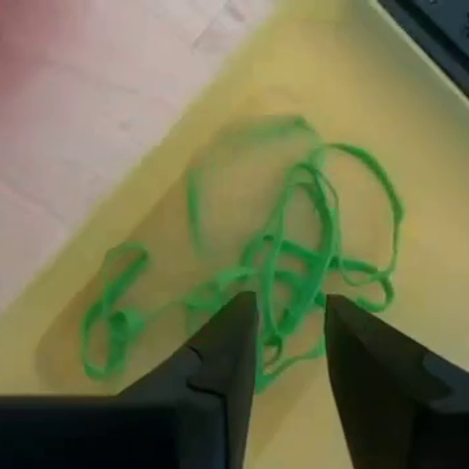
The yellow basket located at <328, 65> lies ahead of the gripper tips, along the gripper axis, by 5 in.
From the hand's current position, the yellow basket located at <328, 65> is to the right.
